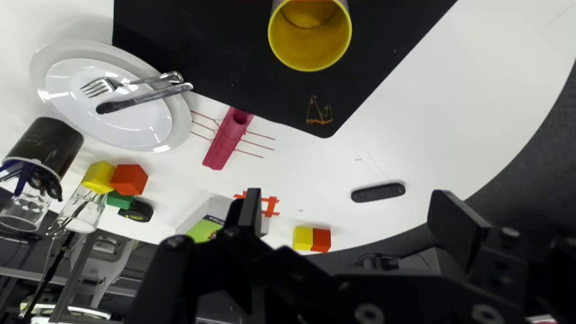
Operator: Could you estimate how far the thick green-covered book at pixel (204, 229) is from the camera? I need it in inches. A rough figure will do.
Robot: 31 in
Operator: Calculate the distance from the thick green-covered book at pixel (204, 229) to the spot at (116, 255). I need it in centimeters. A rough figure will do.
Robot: 183 cm
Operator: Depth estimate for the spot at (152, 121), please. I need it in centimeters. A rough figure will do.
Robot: 54 cm
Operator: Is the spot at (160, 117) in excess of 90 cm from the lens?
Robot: no
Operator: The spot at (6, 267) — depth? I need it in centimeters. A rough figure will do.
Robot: 248 cm
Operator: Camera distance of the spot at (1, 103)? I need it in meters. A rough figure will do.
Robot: 0.56 m
